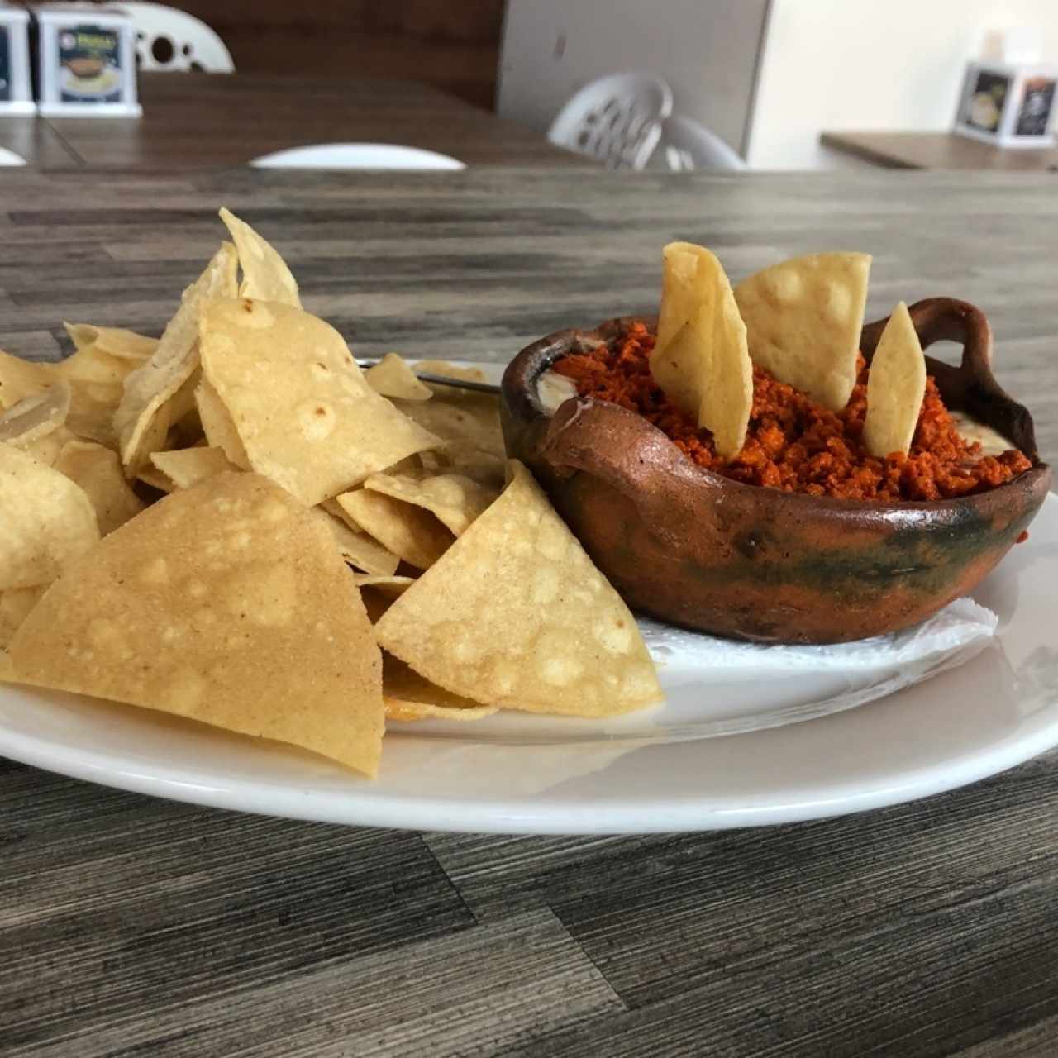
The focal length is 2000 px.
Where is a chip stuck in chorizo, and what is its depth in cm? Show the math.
Location: (703, 346)
Edges: (680, 242), (727, 458)
Size in pixels = sqrt((727 - 680)^2 + (458 - 242)^2) = 221 px
True size ≈ 5.8 cm
Distance from the camera = focal length * true size / size in pixels = 2000 * 5.8 / 221 = 52.5 cm
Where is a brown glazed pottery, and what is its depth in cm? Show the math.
Location: (768, 530)
Edges: (510, 454), (1027, 526)
Size in pixels = sqrt((1027 - 510)^2 + (526 - 454)^2) = 522 px
True size ≈ 13.3 cm
Distance from the camera = focal length * true size / size in pixels = 2000 * 13.3 / 522 = 51.0 cm
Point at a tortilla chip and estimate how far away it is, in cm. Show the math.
Location: (522, 617)
Edges: (427, 570), (660, 688)
Size in pixels = sqrt((660 - 427)^2 + (688 - 570)^2) = 261 px
True size ≈ 6.5 cm
Distance from the camera = focal length * true size / size in pixels = 2000 * 6.5 / 261 = 49.8 cm
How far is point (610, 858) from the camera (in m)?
0.459
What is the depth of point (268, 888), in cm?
43.9
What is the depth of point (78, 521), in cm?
49.5
